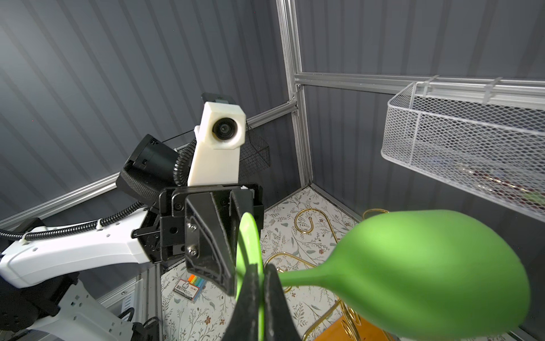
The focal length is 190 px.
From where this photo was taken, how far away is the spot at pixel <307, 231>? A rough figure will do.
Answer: about 28 inches
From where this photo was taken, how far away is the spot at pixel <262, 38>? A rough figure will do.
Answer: about 25 inches
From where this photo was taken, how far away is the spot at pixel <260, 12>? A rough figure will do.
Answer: about 24 inches
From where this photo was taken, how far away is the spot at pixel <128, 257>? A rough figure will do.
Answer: about 10 inches
